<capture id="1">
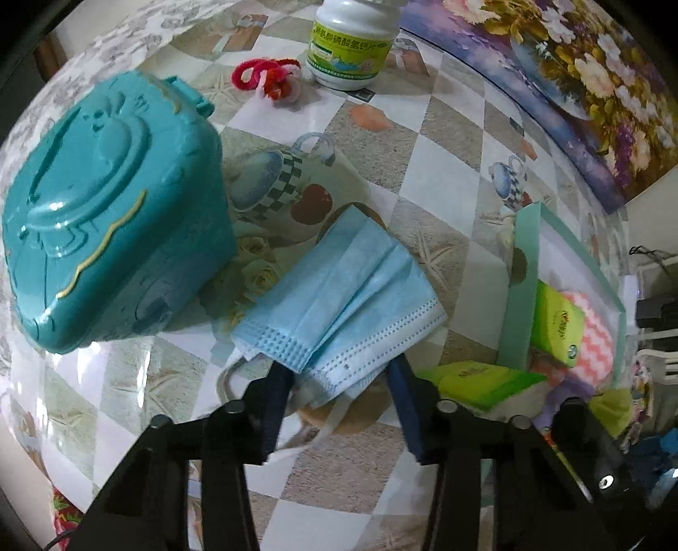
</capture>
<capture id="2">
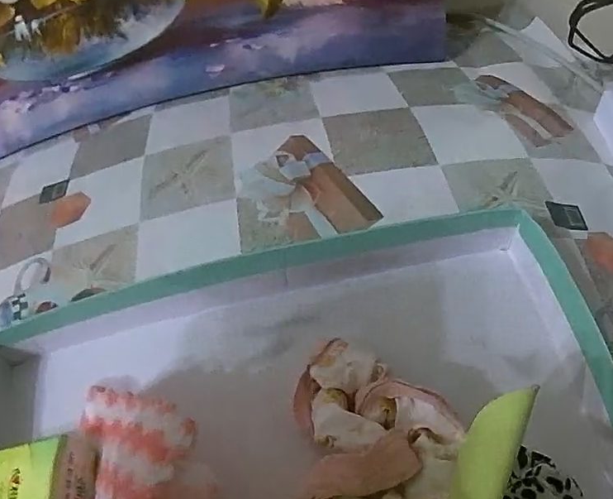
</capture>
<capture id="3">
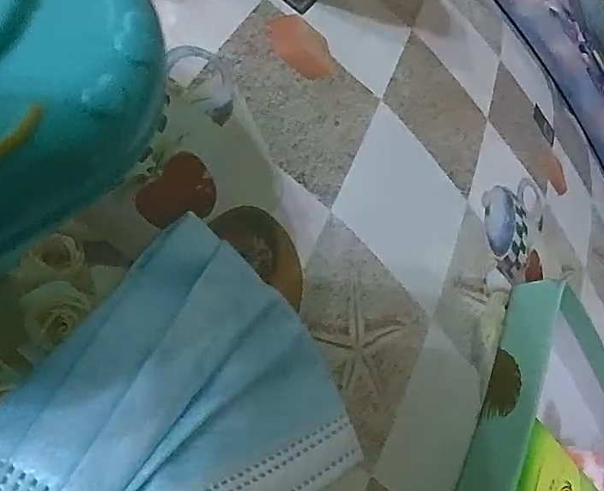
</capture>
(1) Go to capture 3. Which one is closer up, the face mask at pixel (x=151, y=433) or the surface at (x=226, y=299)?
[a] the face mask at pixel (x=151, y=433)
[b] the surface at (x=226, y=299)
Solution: [a]
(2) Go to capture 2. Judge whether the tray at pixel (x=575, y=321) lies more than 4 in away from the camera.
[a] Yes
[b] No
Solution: [a]
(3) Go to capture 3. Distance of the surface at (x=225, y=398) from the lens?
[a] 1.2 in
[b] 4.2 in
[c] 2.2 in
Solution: [b]
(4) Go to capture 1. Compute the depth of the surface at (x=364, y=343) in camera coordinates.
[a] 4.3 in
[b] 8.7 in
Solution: [a]
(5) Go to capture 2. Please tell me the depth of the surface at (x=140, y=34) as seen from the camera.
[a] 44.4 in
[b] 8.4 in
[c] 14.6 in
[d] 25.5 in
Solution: [c]
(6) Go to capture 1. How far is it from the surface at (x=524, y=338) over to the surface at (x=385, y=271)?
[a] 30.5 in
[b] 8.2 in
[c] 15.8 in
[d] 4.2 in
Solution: [d]
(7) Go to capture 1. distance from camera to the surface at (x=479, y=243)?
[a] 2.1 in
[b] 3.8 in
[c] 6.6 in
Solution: [c]
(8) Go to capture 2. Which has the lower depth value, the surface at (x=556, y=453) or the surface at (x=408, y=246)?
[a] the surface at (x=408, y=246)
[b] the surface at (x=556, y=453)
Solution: [b]
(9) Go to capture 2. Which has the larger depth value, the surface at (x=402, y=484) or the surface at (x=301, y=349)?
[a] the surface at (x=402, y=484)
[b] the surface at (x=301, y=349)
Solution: [b]
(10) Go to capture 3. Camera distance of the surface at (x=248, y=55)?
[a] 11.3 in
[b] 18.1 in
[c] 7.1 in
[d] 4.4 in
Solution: [c]
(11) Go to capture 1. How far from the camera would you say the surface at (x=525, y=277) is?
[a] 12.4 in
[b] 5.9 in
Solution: [b]
